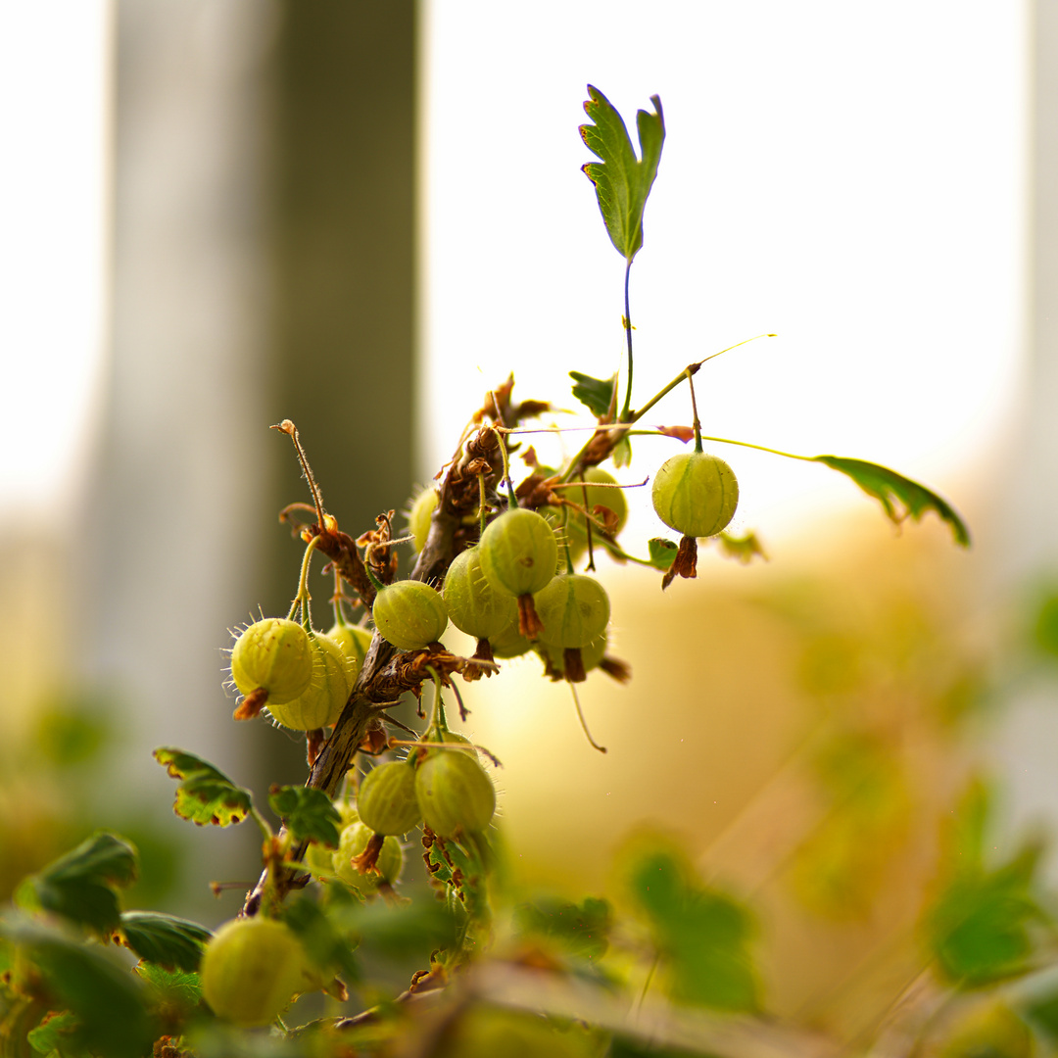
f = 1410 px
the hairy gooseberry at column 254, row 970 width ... 0.6 inches
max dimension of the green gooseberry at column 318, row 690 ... 0.6 inches
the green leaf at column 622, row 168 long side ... 1.2 inches
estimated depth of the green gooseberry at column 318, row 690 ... 8.9 inches
